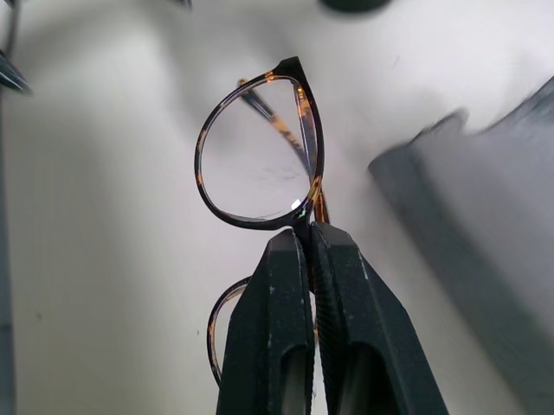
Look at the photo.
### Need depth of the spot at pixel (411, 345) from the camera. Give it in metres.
0.060 metres

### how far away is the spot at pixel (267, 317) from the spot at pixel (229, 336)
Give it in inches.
0.3 inches

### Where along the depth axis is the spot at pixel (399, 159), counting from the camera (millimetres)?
195 millimetres

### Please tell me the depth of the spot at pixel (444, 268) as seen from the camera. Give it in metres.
0.170 metres

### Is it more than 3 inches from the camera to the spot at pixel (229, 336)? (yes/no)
No

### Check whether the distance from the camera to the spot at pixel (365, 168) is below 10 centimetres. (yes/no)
No

